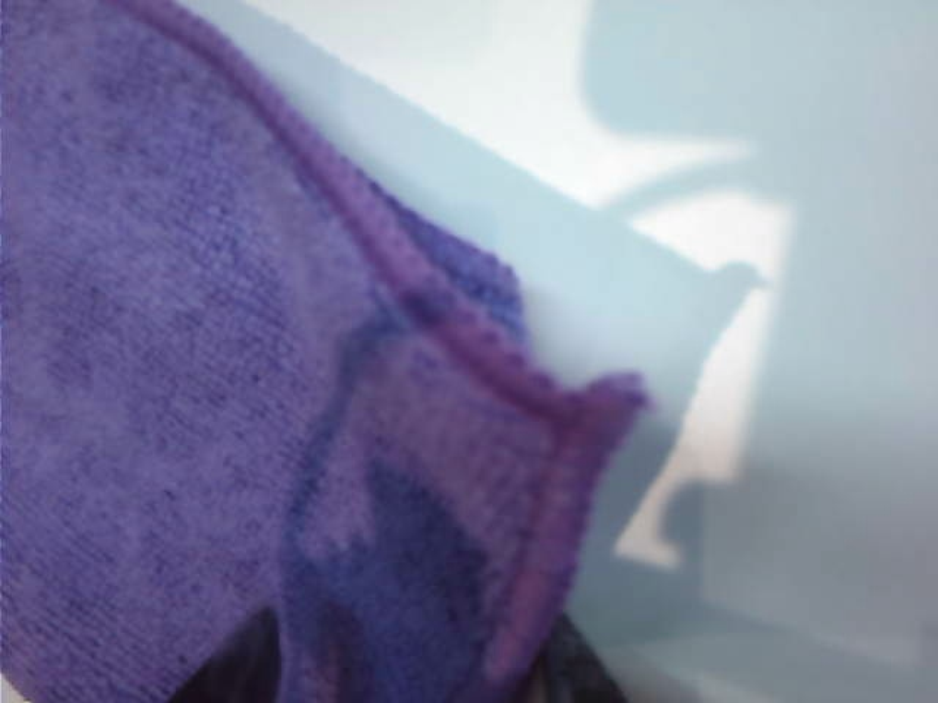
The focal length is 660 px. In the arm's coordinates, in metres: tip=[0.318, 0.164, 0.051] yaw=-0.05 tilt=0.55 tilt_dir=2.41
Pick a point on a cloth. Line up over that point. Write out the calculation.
Cloth: pixel (287, 431)
Where the gripper would land: (442, 581)
Offset right in the image: about -0.031 m
Offset up in the image: about 0.018 m
Image right, in the arm's axes = (cos(yaw), sin(yaw)) = (cos(-0.05), sin(-0.05)) = (0.999, -0.050)
Image up, in the arm's axes = (-sin(yaw), cos(yaw)) = (0.050, 0.999)
Move = offset right * image right + offset up * image up = -0.031 * (0.999, -0.050) + 0.018 * (0.050, 0.999) = (-0.030, 0.020) m
Goal = tip + move = (0.318, 0.164) + (-0.030, 0.020) = (0.288, 0.184) m
Length of the move = sqrt((-0.030)^2 + 0.020^2) = 0.036 m
Lined up to begin with (within 0.02 m)? 0.036 >= 0.02, so no
